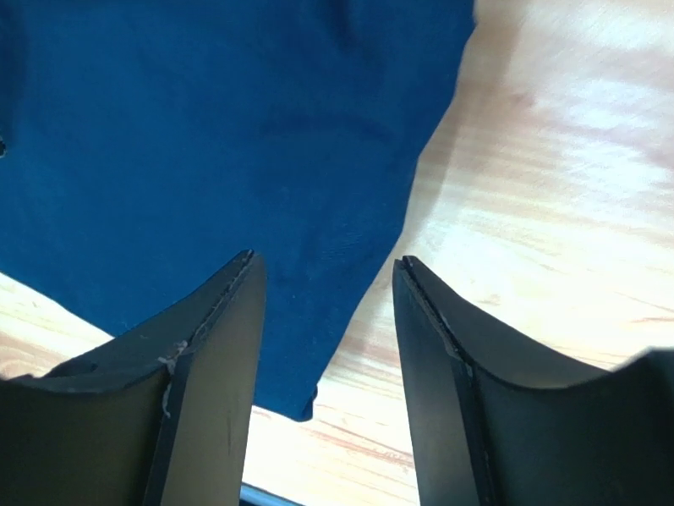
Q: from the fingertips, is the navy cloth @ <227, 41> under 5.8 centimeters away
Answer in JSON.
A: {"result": false}
